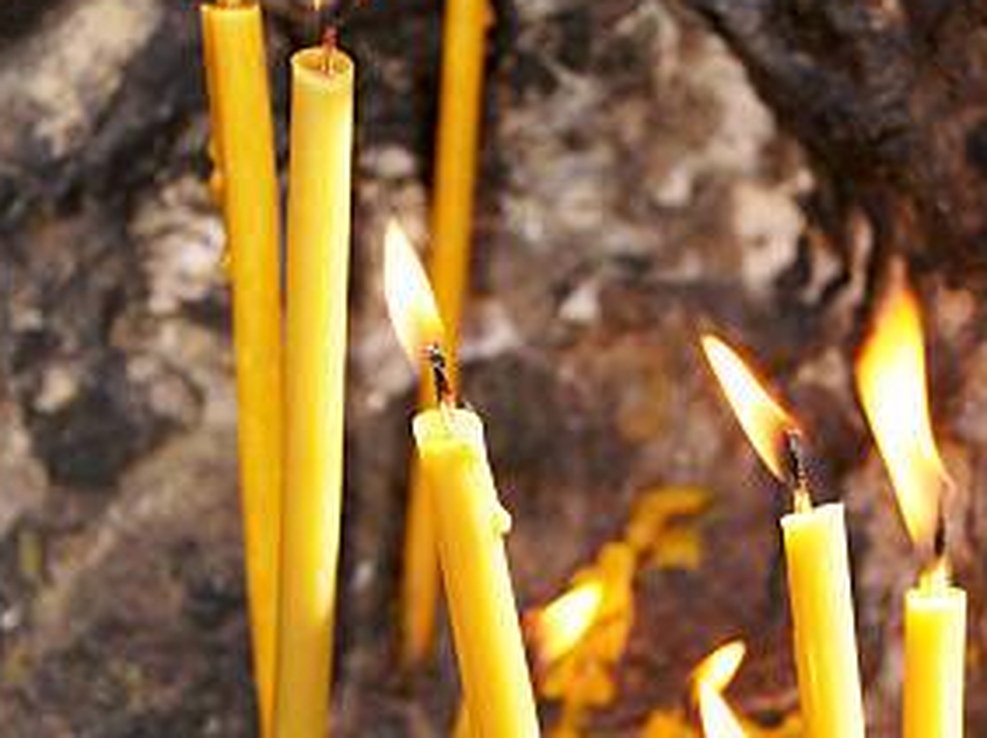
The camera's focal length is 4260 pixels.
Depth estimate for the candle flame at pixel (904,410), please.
478 millimetres.
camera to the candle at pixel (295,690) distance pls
524 millimetres.
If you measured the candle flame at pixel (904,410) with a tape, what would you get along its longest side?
29 millimetres.
